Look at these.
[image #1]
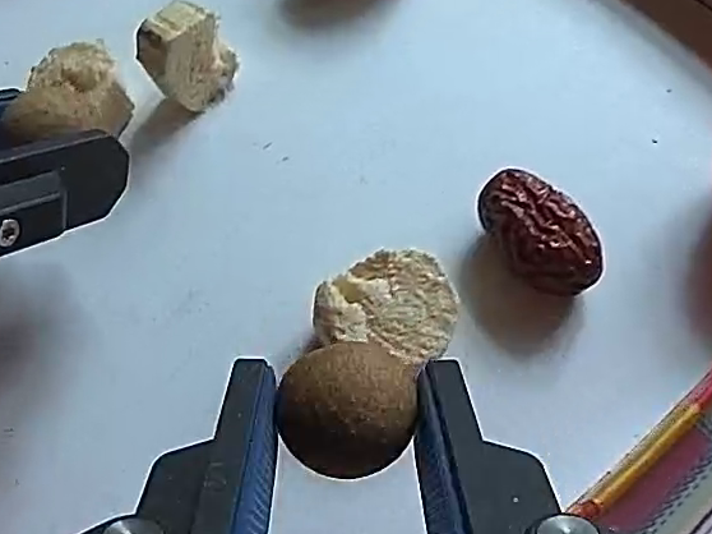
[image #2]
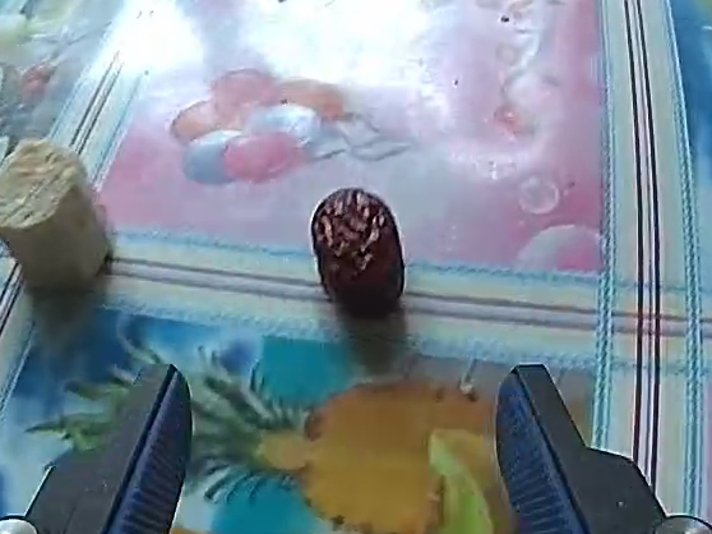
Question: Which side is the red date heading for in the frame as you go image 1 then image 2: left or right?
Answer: Left.

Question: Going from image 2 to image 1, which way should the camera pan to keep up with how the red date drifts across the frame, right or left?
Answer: Right.

